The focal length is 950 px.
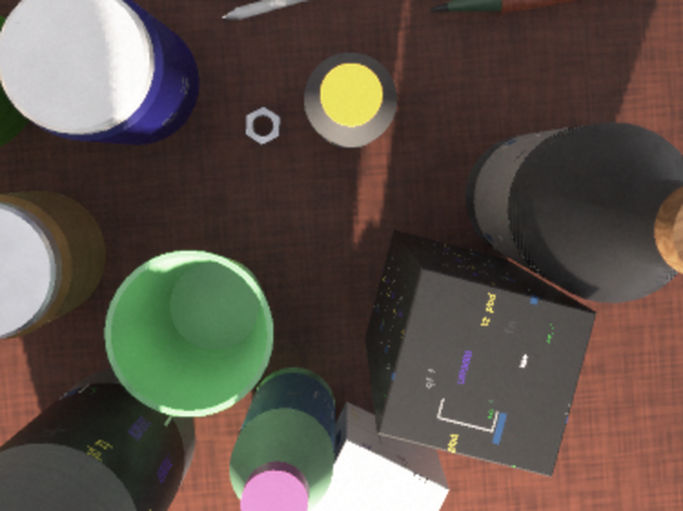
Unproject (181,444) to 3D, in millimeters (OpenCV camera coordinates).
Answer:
(-90, 106, 544)

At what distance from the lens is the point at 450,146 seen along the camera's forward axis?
572mm

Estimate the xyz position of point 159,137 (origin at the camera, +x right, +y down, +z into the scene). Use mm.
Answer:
(-104, -68, 546)

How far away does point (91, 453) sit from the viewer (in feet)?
1.426

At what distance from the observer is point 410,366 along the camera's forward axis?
0.375 m

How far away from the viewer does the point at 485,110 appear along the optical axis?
0.570 meters

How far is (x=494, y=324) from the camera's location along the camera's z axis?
0.374m

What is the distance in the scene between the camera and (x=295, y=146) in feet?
1.877

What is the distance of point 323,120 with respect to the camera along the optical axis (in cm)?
48.1

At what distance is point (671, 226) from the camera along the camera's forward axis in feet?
0.910

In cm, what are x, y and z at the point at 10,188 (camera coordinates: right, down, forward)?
(-19.8, -4.1, 57.5)

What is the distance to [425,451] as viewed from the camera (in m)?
0.562
